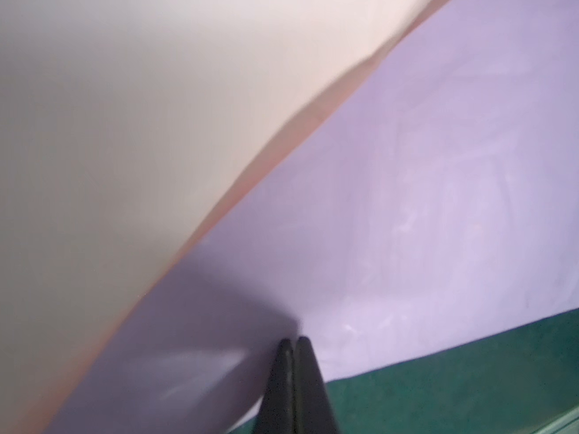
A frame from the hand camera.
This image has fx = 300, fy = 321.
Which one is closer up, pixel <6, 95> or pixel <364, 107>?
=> Pixel <6, 95>.
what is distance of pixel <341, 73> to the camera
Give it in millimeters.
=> Approximately 65 mm.
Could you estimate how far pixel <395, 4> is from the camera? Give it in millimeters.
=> Approximately 61 mm.
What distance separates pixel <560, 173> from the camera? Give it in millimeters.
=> Approximately 96 mm.
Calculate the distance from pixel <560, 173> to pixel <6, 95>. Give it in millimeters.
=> Approximately 146 mm.
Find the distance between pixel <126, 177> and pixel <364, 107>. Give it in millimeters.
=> Approximately 55 mm.
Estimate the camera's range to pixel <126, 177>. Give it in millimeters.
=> Approximately 61 mm.
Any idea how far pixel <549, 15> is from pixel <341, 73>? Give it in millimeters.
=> Approximately 59 mm.
